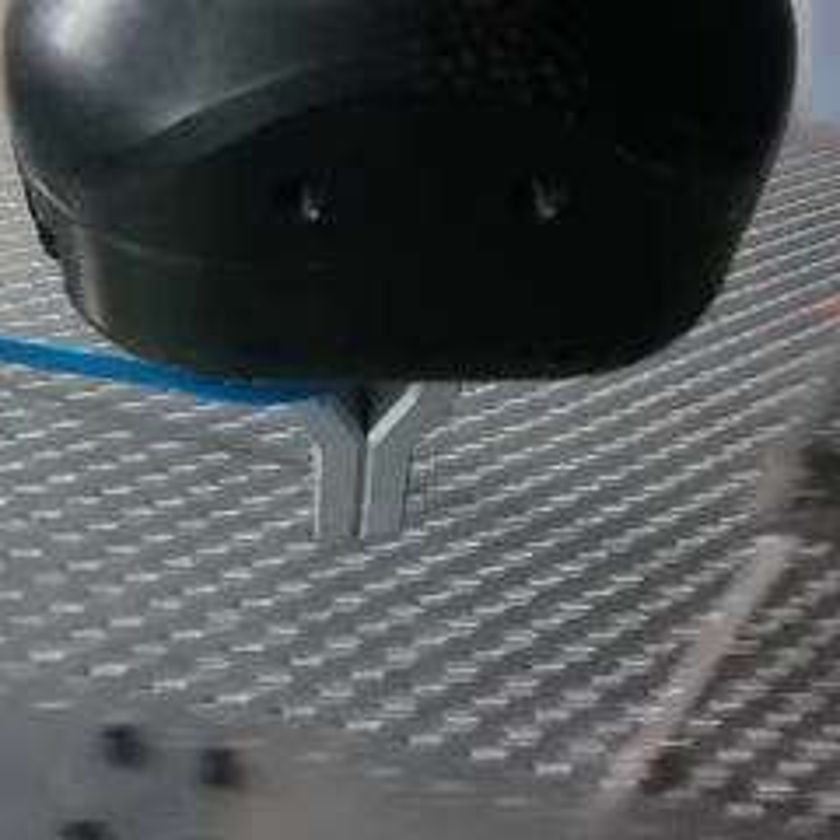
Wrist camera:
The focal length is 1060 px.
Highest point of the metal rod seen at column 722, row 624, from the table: 9.6 centimeters
